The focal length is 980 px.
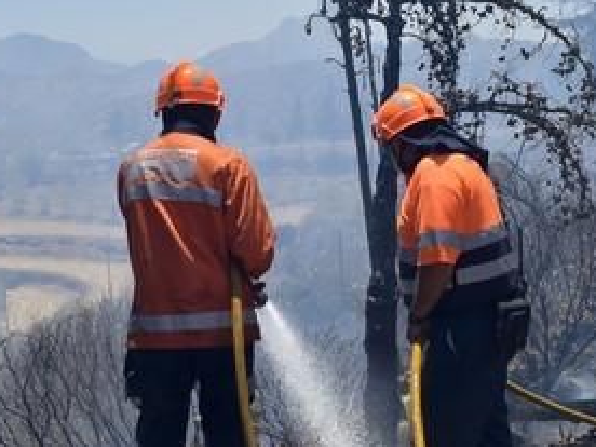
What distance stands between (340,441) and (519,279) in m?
6.49

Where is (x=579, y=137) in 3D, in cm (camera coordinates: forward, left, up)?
(964, -285, 87)

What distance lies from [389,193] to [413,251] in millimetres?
5210

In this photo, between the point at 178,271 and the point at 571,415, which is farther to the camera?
the point at 571,415

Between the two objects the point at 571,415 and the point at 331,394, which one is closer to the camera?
the point at 571,415

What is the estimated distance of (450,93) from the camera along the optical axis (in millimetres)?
9449

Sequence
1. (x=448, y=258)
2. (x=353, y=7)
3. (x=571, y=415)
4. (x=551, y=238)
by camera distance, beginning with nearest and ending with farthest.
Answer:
(x=448, y=258)
(x=571, y=415)
(x=353, y=7)
(x=551, y=238)

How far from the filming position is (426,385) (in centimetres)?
439

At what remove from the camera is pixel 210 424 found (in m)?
4.56

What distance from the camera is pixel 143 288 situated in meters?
4.47

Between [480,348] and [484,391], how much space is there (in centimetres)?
19

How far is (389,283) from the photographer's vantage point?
9.64 m

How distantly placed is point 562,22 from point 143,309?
671 cm

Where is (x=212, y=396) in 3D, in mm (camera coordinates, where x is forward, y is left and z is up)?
(4538, 384, -789)

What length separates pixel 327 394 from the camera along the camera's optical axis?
18.3m

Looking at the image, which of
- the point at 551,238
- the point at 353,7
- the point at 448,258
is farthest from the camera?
the point at 551,238

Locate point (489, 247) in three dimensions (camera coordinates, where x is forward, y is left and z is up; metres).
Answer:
(4.32, -0.86, -0.11)

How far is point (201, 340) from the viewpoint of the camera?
175 inches

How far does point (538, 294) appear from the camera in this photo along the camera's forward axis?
18.1 metres

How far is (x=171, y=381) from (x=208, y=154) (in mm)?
1038

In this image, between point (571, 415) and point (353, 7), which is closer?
point (571, 415)

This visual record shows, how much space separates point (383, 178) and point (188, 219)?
5099 millimetres

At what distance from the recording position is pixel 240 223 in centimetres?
445
